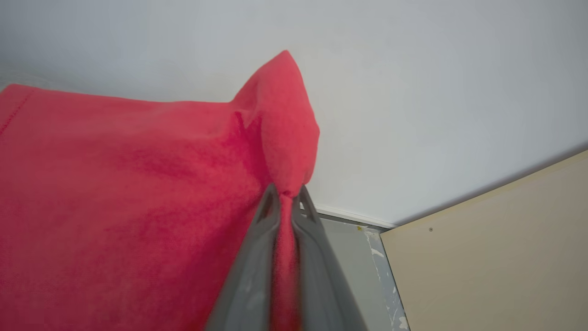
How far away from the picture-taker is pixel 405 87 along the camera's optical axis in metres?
0.34

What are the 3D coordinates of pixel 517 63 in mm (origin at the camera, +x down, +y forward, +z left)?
(-170, 305, -319)

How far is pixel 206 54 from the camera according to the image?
28.7 centimetres

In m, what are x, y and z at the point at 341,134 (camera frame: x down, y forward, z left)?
(-0.090, 0.415, -0.084)

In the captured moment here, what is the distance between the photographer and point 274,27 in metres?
0.27

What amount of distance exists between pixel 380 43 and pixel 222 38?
0.664 ft

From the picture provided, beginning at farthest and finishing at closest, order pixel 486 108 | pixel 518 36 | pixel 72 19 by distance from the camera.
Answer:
pixel 486 108 → pixel 518 36 → pixel 72 19

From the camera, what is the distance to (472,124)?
1.310 ft

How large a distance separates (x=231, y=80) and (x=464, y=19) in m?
0.31

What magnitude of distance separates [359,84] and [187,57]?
24.2cm

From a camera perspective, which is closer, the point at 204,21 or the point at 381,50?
the point at 204,21

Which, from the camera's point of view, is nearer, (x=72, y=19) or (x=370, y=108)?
(x=72, y=19)

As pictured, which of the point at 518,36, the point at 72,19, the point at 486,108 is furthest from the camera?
the point at 486,108

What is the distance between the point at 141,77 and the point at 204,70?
3.45 inches

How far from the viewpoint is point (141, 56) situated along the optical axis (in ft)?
0.92

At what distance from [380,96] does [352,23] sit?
0.12m

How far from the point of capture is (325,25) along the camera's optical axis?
27.2 cm

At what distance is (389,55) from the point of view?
30.1cm

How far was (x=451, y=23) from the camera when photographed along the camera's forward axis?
0.27 meters

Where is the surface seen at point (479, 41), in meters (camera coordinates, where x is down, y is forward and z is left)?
(-0.187, 0.284, -0.243)

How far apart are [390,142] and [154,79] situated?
40.6 cm

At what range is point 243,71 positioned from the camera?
0.31m

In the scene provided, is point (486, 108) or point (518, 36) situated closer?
point (518, 36)
